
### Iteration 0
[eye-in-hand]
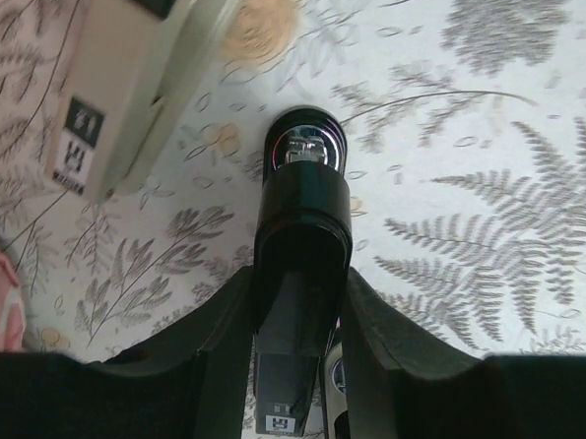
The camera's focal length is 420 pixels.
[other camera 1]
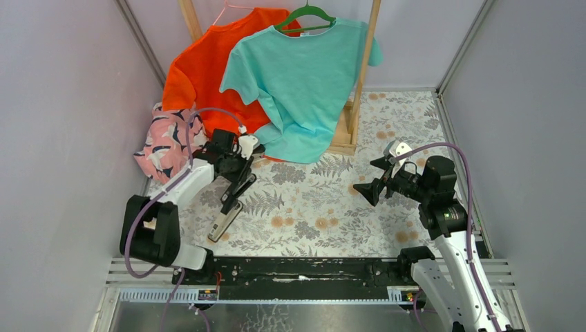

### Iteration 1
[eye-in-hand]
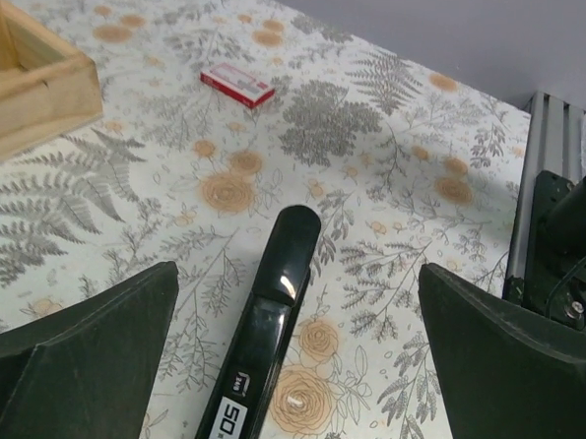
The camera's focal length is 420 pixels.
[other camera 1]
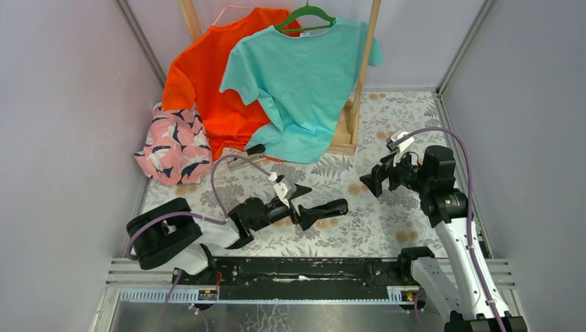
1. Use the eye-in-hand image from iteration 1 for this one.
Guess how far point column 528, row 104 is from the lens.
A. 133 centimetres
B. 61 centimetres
B. 61 centimetres
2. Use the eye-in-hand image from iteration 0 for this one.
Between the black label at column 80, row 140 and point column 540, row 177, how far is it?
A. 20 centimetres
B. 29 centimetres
A. 20 centimetres
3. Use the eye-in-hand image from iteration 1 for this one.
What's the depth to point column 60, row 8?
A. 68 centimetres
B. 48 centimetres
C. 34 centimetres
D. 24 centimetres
B. 48 centimetres
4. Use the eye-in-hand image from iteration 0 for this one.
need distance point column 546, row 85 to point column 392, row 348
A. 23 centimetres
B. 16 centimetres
B. 16 centimetres
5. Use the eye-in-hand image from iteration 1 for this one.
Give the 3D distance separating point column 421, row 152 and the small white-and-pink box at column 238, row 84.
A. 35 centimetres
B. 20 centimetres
B. 20 centimetres
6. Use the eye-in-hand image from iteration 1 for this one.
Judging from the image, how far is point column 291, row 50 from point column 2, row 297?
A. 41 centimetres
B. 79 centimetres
A. 41 centimetres
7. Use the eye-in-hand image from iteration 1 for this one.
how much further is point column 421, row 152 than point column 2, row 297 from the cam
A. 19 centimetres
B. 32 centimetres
A. 19 centimetres
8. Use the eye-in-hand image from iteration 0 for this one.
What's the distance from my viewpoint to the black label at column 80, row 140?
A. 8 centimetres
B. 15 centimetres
B. 15 centimetres
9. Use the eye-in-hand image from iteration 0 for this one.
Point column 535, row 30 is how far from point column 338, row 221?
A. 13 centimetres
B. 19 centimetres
A. 13 centimetres
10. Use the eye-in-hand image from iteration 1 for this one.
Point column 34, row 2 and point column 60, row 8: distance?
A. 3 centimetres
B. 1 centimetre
A. 3 centimetres
